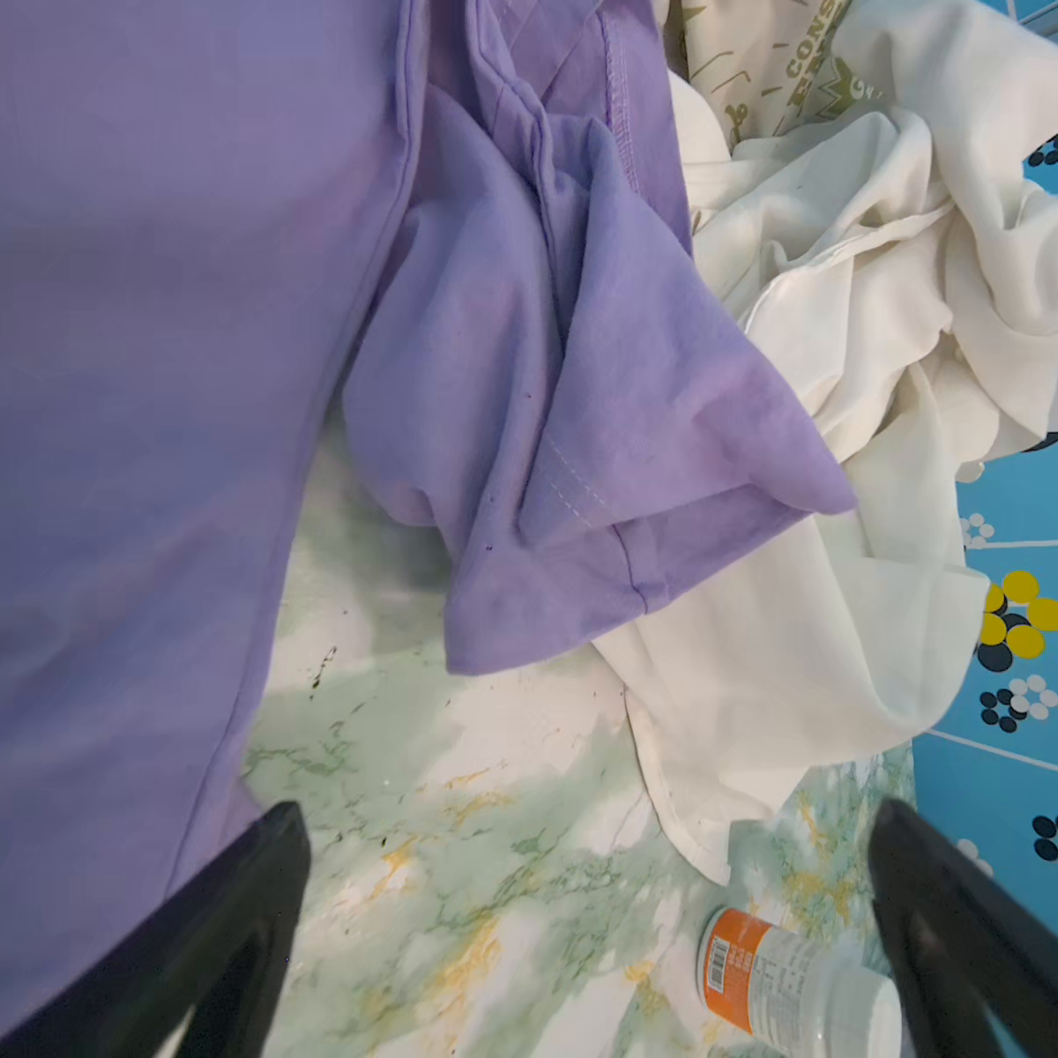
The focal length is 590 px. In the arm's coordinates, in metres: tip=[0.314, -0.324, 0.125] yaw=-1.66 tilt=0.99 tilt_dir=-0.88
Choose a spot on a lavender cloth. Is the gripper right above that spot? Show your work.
Lavender cloth: pixel (58, 233)
Where the gripper would land: (285, 730)
Error right in the image ≈ -0.064 m
Error up in the image ≈ 0.103 m
Image right, in the arm's axes = (cos(yaw), sin(yaw)) = (cos(-1.66), sin(-1.66)) = (-0.089, -0.996)
Image up, in the arm's axes = (-sin(yaw), cos(yaw)) = (0.996, -0.089)
Move = error right × image right + error up × image up = -0.064 × (-0.089, -0.996) + 0.103 × (0.996, -0.089) = (0.108, 0.055) m
Goal = tip + move = (0.314, -0.324) + (0.108, 0.055) = (0.422, -0.269) m
Length of the move = √(0.108² + 0.055²) = 0.121 m
Lined up (within 0.02 m)? 0.121 ≥ 0.02, so no
